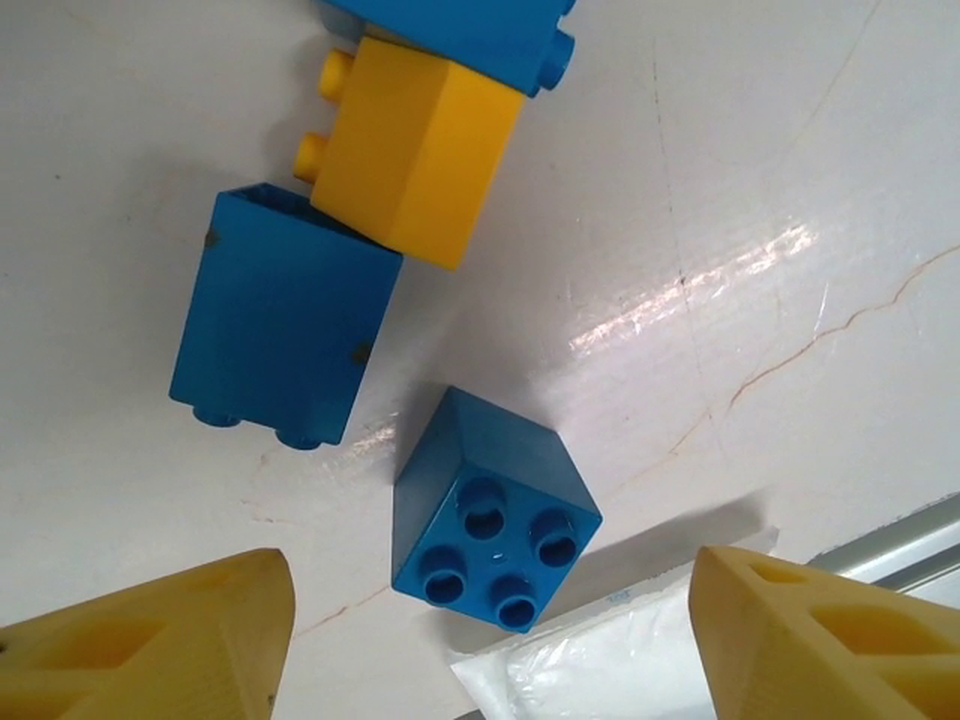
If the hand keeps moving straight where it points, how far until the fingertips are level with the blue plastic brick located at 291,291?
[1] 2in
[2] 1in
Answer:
[2]
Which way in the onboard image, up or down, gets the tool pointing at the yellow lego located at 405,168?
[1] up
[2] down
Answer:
[1]
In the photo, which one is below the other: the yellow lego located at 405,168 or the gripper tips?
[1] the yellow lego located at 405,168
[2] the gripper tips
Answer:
[2]
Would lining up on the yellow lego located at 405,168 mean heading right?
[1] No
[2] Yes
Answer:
[1]
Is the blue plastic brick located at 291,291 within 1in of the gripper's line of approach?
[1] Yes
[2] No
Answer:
[2]
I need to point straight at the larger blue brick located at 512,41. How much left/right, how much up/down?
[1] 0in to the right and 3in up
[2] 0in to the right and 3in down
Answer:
[1]
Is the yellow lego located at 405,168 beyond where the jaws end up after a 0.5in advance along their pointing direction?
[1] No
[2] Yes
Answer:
[2]
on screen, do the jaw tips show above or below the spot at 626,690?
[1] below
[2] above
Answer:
[2]
